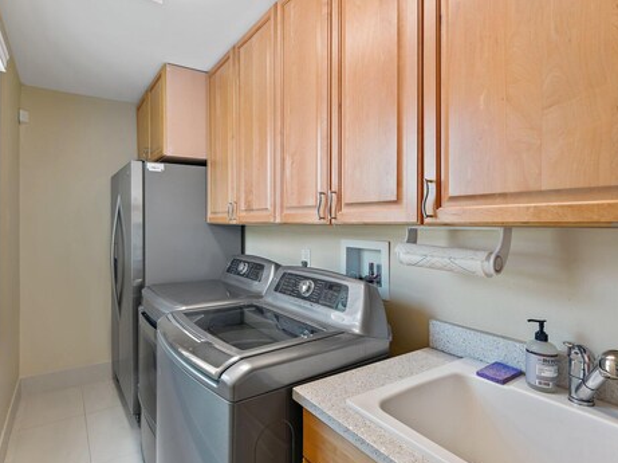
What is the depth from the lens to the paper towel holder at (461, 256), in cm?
95.9
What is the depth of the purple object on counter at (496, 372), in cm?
101.6
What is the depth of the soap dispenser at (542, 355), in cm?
92.7
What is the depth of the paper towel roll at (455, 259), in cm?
102.7
